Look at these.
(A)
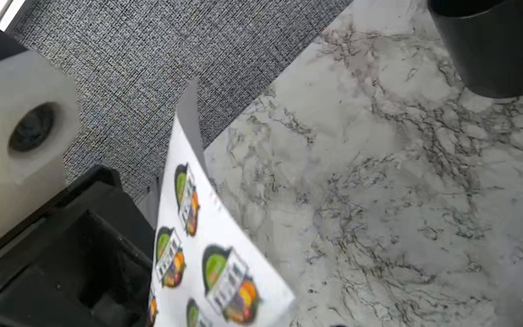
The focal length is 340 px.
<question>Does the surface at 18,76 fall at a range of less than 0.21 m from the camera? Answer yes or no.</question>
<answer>yes</answer>
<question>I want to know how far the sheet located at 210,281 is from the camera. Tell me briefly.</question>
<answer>Close to 0.091 m.</answer>
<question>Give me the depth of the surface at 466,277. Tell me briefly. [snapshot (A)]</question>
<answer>Close to 0.300 m.</answer>
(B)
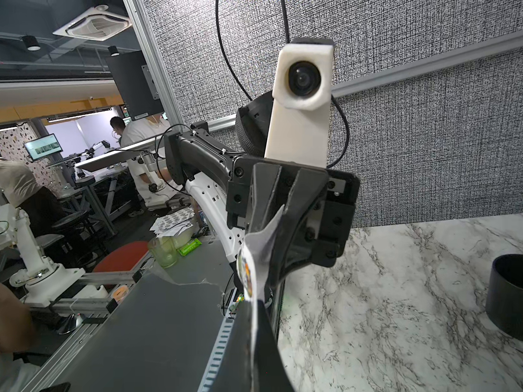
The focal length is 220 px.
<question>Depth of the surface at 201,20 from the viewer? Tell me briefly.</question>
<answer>Somewhere near 0.620 m.</answer>
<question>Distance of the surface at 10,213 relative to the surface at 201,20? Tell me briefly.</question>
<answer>It comes to 0.880 m.</answer>
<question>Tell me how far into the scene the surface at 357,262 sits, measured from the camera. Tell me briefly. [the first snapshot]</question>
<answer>The surface at 357,262 sits about 0.357 m away.</answer>
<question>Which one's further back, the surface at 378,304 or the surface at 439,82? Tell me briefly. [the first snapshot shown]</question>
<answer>The surface at 439,82, I'd say.</answer>
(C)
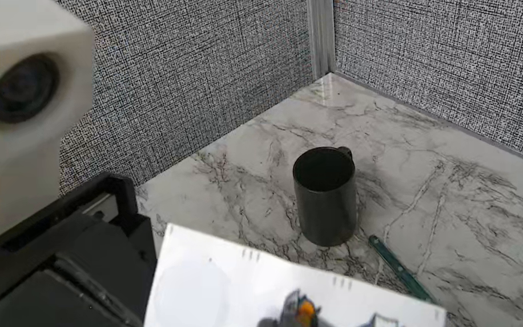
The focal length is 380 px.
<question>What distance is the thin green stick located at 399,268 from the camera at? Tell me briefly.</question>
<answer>I'd say 0.487 m.</answer>
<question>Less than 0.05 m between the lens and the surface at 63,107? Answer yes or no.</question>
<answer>no</answer>
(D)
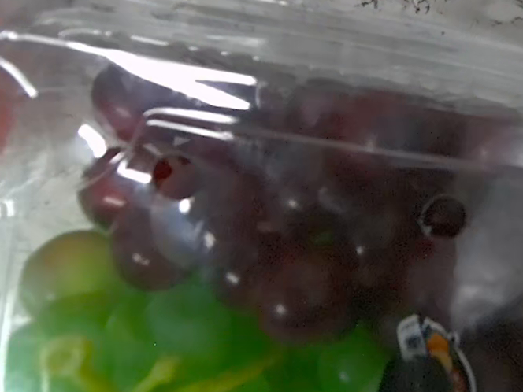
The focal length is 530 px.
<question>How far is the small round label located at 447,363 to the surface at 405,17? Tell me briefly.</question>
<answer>The distance is about 0.098 m.</answer>
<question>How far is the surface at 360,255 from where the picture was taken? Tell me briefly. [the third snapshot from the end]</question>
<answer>0.618 m or so.</answer>
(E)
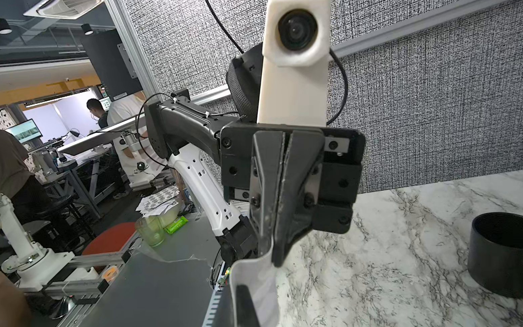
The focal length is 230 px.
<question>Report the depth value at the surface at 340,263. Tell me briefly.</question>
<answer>Its depth is about 0.539 m.</answer>
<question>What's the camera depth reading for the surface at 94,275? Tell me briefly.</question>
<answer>Estimated at 0.710 m.</answer>
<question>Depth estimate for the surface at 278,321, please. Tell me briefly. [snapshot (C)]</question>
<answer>0.096 m from the camera.</answer>
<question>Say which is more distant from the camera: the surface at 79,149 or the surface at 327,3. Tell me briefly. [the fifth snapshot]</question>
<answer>the surface at 79,149</answer>
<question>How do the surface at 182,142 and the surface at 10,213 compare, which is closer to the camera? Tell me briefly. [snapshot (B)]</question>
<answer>Going with the surface at 182,142.</answer>
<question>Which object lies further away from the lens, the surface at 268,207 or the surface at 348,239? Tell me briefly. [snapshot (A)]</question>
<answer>The surface at 268,207 is the more distant one.</answer>
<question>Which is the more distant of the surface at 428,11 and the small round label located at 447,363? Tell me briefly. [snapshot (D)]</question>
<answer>The surface at 428,11 is further.</answer>
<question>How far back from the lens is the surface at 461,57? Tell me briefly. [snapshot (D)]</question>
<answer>It's 0.154 m away.</answer>
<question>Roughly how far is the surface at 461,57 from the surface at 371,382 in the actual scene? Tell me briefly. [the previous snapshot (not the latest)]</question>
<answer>Around 0.095 m.</answer>
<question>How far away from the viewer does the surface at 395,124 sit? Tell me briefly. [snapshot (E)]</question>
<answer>It's about 0.718 m away.</answer>
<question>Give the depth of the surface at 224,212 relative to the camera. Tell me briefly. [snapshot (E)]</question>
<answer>0.476 m.</answer>
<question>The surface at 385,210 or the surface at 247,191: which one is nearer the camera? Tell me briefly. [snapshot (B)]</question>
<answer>The closer one is the surface at 247,191.</answer>
